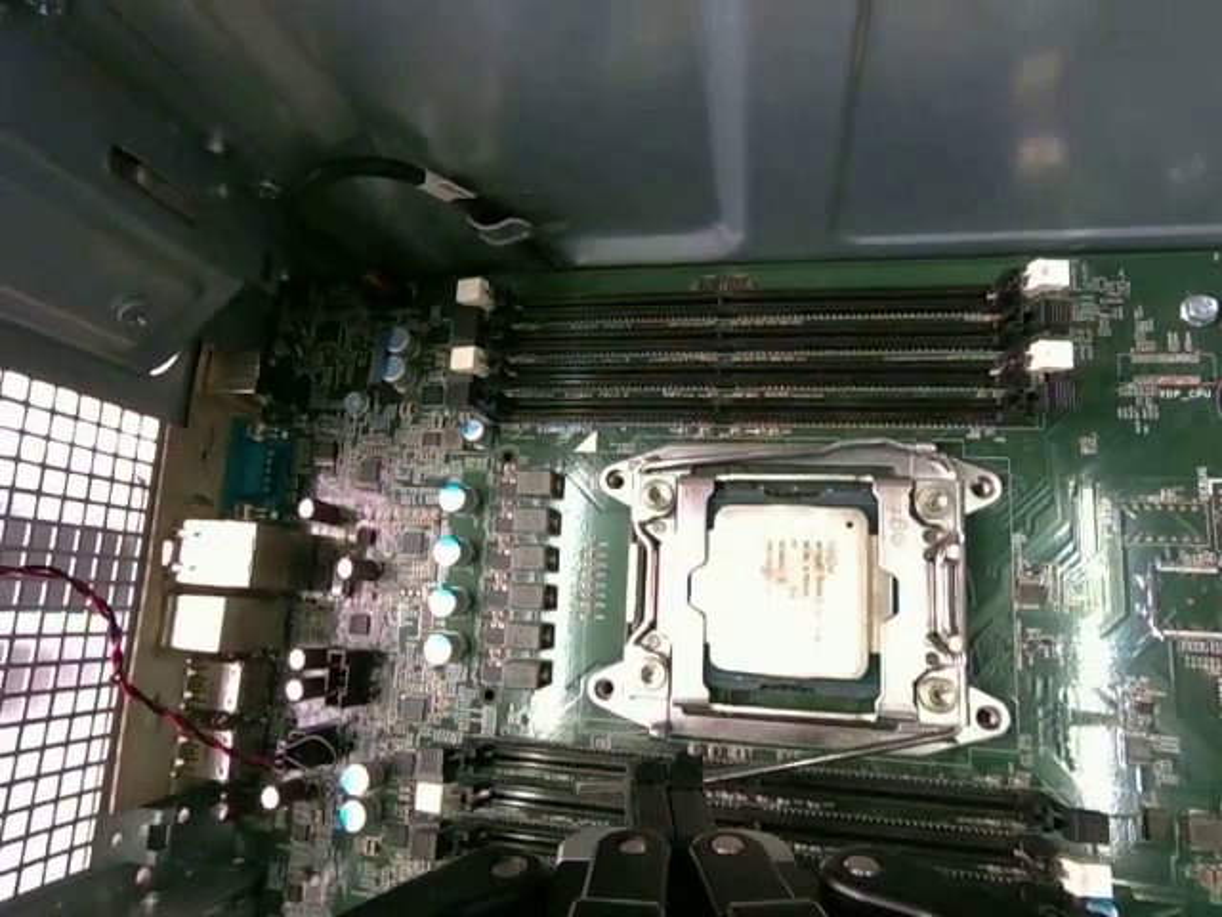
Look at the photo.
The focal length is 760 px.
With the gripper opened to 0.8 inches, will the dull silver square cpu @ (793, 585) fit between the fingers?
No
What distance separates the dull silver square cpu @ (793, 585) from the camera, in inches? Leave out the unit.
7.4
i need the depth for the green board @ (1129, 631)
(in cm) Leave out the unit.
17.8
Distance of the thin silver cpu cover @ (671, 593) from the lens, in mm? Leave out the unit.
195
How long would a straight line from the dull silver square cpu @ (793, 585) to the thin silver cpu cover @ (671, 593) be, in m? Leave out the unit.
0.031
